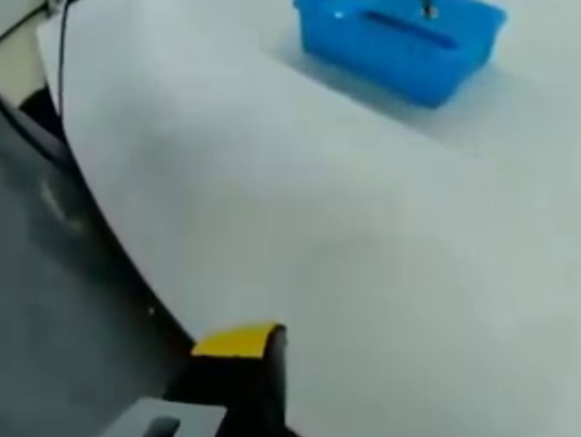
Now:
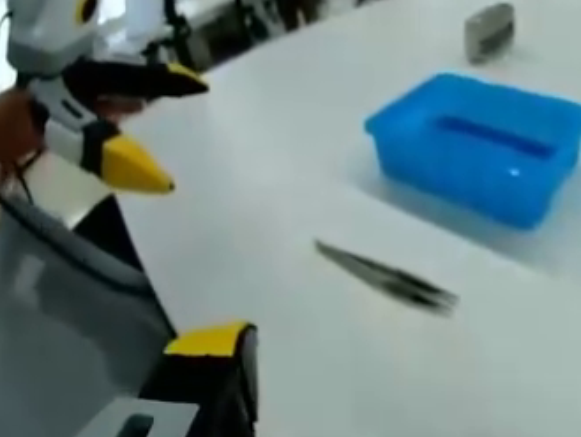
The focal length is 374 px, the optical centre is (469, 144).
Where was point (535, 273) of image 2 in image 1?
[435, 146]
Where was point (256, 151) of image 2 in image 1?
[184, 27]
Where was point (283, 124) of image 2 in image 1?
[213, 5]
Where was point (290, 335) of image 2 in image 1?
[192, 187]
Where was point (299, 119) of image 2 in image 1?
[229, 1]
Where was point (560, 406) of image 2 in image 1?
[448, 271]
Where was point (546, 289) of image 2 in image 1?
[443, 161]
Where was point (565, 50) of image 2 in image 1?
out of view
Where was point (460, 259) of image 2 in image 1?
[363, 126]
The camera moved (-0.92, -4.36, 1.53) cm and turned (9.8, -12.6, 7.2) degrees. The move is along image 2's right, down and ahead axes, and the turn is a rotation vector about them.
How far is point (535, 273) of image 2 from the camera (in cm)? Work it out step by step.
In image 1: (435, 146)
Lens distortion: too large to triangulate
Depth by eye: about 24.9 cm
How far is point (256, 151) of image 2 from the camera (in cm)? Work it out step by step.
In image 1: (184, 27)
Lens distortion: too large to triangulate
Depth by eye: about 39.6 cm
